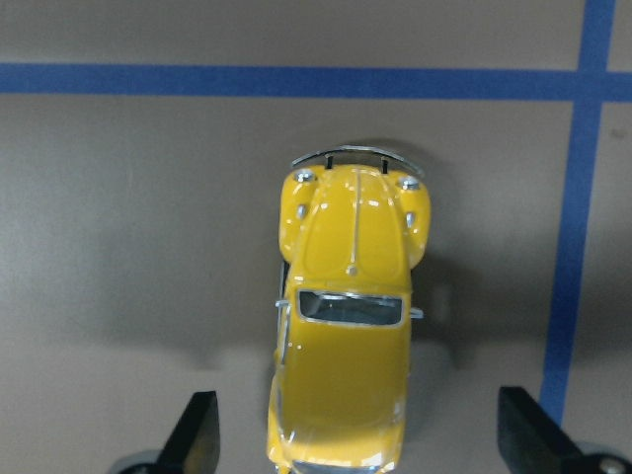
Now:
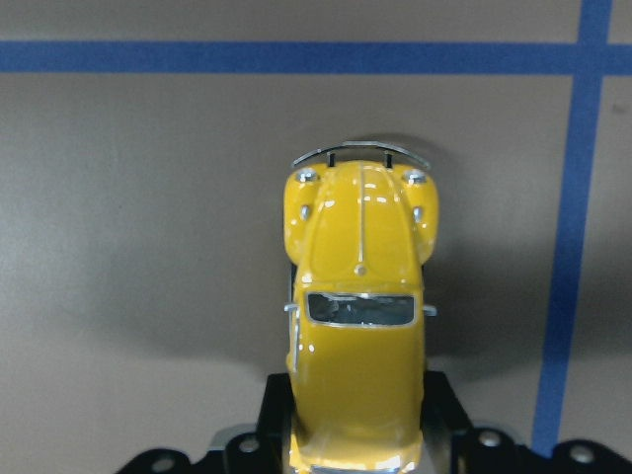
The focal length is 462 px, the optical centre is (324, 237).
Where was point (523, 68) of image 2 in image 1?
[525, 94]
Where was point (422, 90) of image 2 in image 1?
[427, 114]
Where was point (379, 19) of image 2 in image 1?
[387, 46]
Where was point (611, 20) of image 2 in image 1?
[610, 49]
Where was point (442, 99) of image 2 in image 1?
[447, 123]
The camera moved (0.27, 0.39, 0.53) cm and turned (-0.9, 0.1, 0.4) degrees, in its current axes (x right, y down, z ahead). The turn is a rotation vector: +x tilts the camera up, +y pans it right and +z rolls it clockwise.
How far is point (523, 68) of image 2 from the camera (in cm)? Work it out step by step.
Same point in image 1: (525, 94)
Lens distortion: small
With the camera's turn undone = (525, 94) rotated by (0.9, -0.1, -0.4) degrees = (524, 85)
Disparity in y = 85 − 68 = 17 px
Pixels from centre = 85 − 237 = -152 px
Depth = (focal length × move down − pixels from centre × move ahead) ÷ disparity = (462 × 0.39 − (-152) × 0.53) ÷ 17 = (180.18 − (-80.56)) ÷ 17 = 260.74 ÷ 17 = 15.3 cm
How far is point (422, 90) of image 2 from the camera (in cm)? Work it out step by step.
Same point in image 1: (427, 114)
Lens distortion: small
With the camera's turn undone = (427, 114) rotated by (0.9, -0.1, -0.4) degrees = (426, 106)
Disparity in y = 106 − 90 = 16 px
Pixels from centre = 106 − 237 = -131 px
Depth = (focal length × move down − pixels from centre × move ahead) ÷ disparity = (462 × 0.39 − (-131) × 0.53) ÷ 16 = (180.18 − (-69.43)) ÷ 16 = 249.61 ÷ 16 = 15.6 cm
